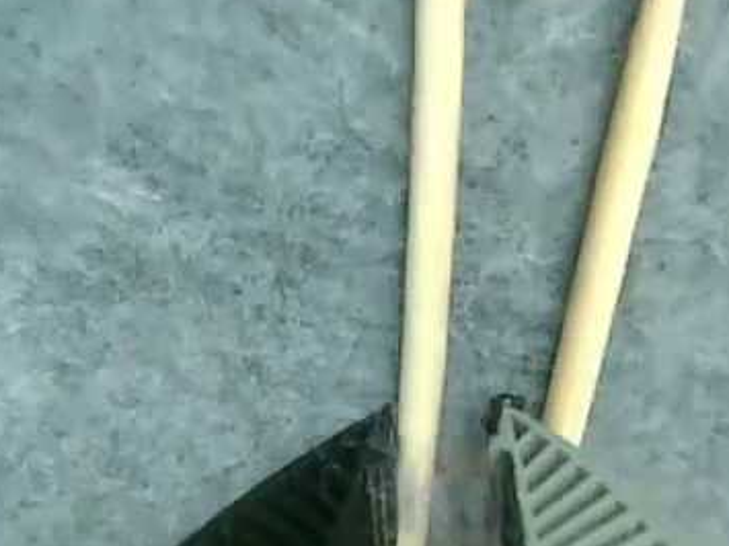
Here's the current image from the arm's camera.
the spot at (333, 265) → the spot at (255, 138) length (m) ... 0.018
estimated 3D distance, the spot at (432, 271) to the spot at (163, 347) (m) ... 0.037
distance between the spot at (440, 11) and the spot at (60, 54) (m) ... 0.045
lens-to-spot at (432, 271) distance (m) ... 0.113
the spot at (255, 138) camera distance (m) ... 0.114
